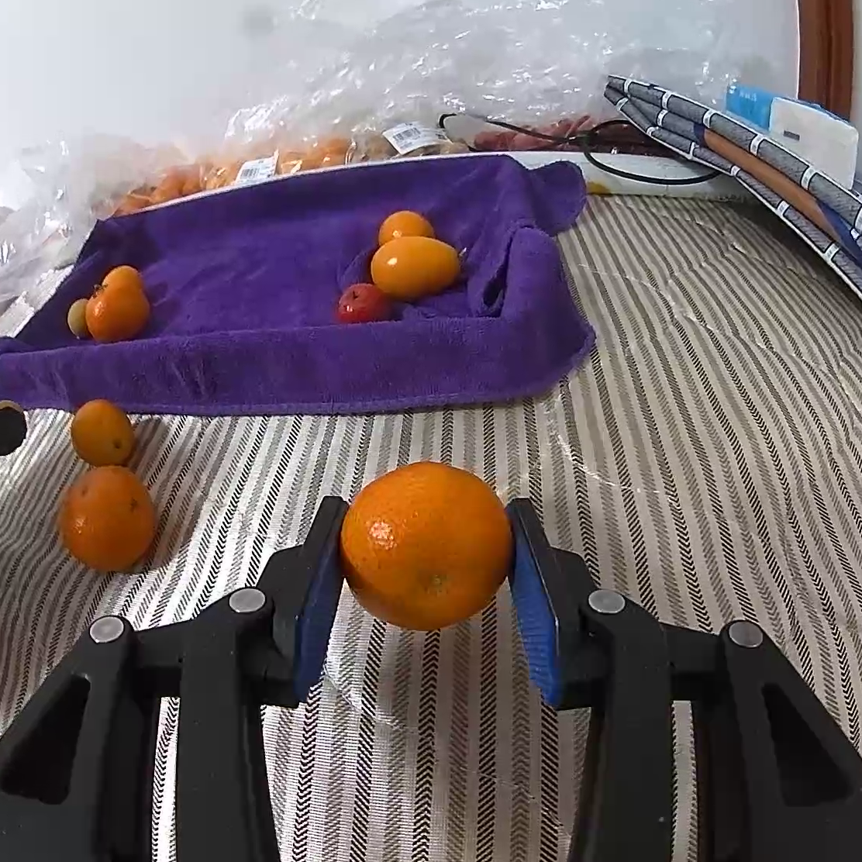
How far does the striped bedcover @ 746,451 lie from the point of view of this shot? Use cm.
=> 15.0 cm
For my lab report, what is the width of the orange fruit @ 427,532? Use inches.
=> 1.5 in
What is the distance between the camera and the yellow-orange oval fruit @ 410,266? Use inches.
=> 8.6 in
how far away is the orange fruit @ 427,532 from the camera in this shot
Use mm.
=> 96 mm
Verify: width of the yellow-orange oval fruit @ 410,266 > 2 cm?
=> yes
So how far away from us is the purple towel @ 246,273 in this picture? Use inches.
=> 11.6 in
